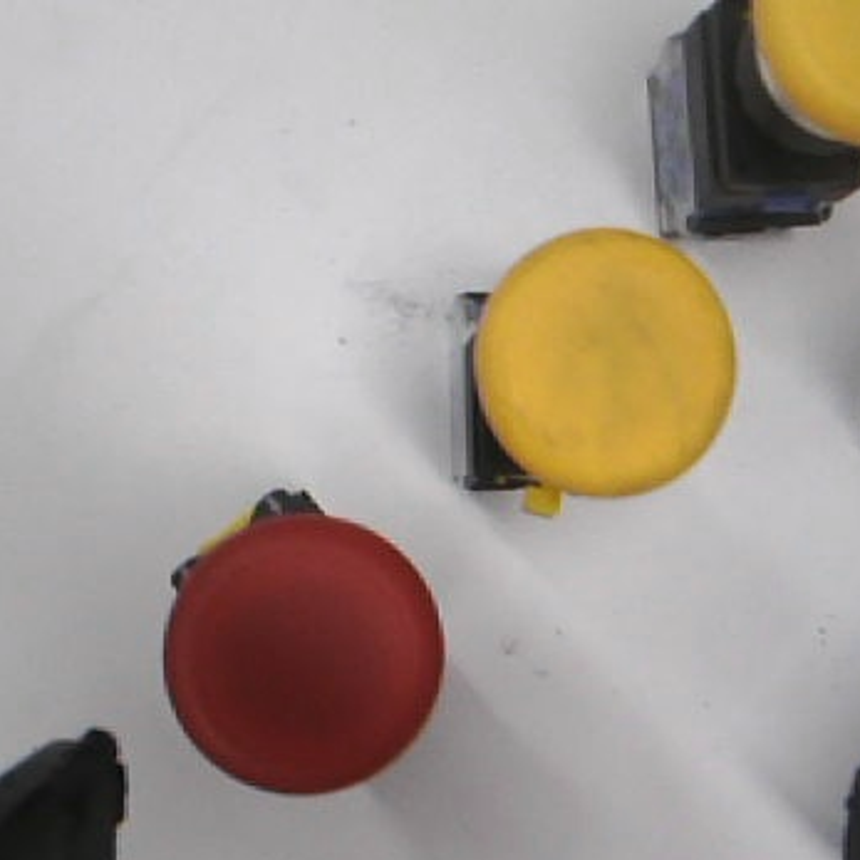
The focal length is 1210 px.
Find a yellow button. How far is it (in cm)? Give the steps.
Position in the image: (605, 360)
Endpoints: (604, 229), (604, 496)
Span in the image = 496 - 229 = 267 px
Real span ~ 3.8 cm
Distance = focal length * real span / span in the image = 1210 * 3.8 / 267 = 17.2 cm
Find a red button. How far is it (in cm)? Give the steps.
Position in the image: (301, 650)
Endpoints: (194, 742), (409, 562)
Span in the image = sqrt((409 - 194)**2 + (742 - 562)**2) = 280 px
Real span ~ 3.8 cm
Distance = focal length * real span / span in the image = 1210 * 3.8 / 280 = 16.4 cm
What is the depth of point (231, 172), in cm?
23.7
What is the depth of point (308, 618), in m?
0.166
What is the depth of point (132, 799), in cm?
23.7
